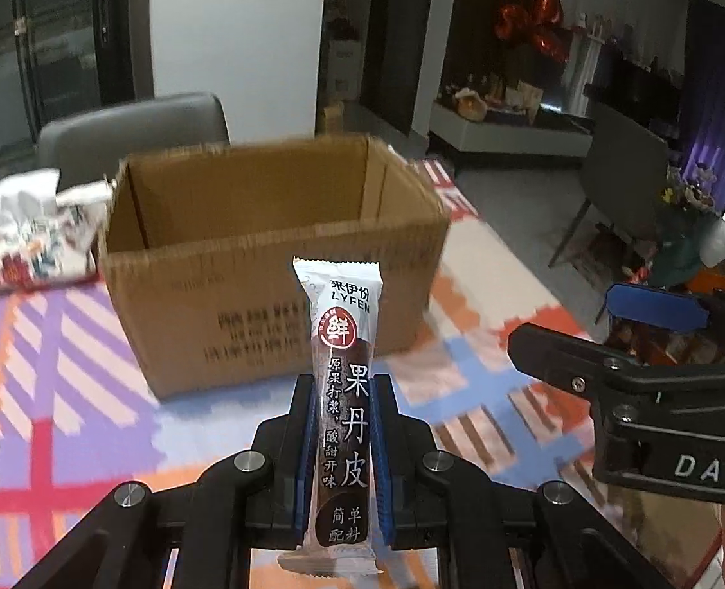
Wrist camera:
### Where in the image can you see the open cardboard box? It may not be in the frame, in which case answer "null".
column 270, row 261

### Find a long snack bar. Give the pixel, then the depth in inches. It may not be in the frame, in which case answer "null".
column 344, row 364, 4.5 inches

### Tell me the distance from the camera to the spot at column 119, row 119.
22.0 inches.

